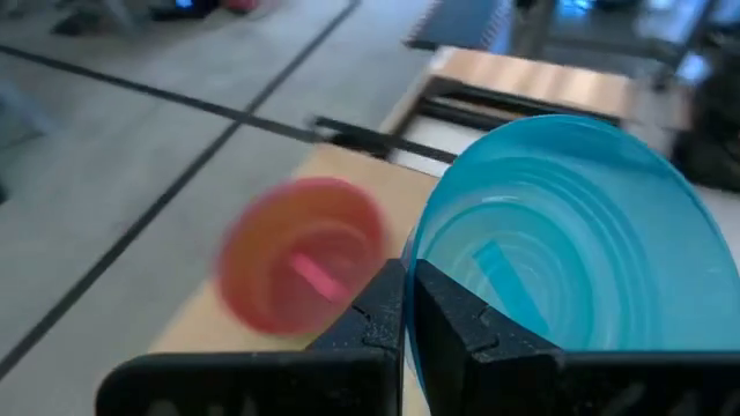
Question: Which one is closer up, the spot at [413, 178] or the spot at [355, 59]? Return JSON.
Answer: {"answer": "spot at [413, 178]"}

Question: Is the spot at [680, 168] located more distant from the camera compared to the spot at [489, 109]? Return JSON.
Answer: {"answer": false}

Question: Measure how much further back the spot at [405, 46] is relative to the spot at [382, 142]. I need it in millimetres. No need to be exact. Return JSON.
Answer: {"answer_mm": 1703}

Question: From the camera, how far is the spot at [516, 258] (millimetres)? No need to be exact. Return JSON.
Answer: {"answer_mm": 149}

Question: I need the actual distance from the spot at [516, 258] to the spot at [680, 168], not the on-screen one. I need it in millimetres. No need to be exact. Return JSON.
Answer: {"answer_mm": 447}

